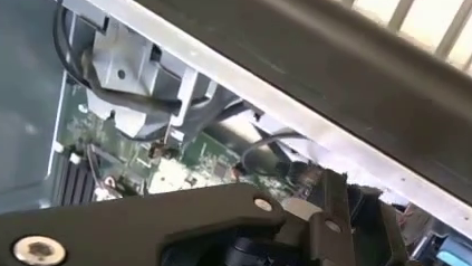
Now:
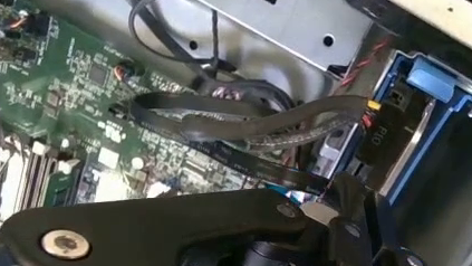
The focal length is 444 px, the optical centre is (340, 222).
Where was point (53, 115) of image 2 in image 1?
hidden
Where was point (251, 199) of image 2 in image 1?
on the gripper
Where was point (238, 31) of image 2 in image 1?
hidden
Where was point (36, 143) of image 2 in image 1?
hidden
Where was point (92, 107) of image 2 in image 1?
hidden
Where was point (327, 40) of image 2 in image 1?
hidden
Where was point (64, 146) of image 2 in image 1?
hidden
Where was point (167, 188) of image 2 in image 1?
hidden
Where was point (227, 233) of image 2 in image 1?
on the gripper
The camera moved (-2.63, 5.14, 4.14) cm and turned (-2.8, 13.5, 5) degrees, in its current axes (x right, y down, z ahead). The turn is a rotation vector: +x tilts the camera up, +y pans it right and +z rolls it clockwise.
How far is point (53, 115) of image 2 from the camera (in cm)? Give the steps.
In image 1: hidden, so can't triangulate
Estimated depth ≈ 31.3 cm
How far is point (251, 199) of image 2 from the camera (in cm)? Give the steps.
In image 1: it moves with the camera, so can't triangulate
Estimated depth ≈ 11.0 cm
